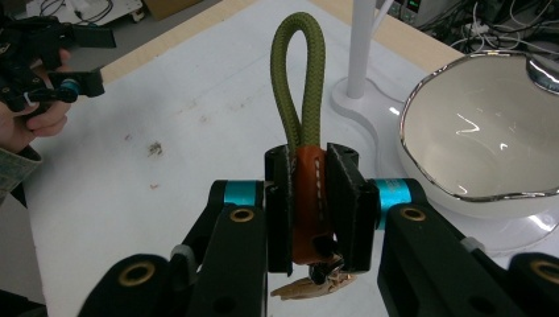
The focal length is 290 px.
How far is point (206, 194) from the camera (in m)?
0.326
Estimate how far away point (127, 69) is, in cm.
49.4
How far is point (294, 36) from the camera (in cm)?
44.3
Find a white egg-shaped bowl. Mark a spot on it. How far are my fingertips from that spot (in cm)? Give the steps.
Where the fingertips would meet: pixel (302, 174), depth: about 11.2 cm
White egg-shaped bowl: pixel (477, 147), depth: about 28.0 cm
Ahead = object depth - fingertip depth = 28.0 - 11.2 = 16.8 cm
Right of the fingertips: about 18.7 cm
Down from the fingertips: about -1.7 cm
Distance = sqrt(ahead^2 + right^2 + down^2) = sqrt(16.8^2 + 18.7^2 + (-1.7)^2) = 25.2 cm
